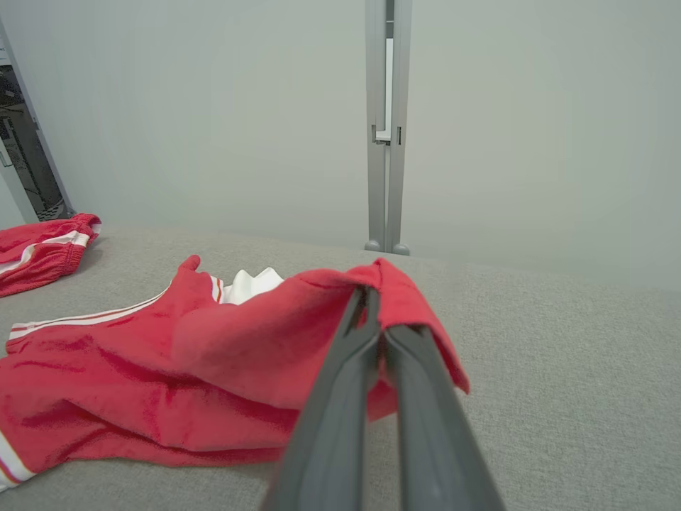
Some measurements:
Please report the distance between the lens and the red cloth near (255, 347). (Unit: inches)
The red cloth near (255, 347) sits about 6.6 in away.

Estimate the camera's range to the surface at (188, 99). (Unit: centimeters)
Approximately 83.3 cm.

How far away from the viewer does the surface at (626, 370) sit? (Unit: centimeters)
Depth: 29.3 cm.

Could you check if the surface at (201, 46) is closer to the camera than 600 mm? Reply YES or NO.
NO

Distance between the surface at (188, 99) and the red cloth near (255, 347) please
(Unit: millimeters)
Roughly 838 mm in a straight line.

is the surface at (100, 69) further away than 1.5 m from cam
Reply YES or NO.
NO

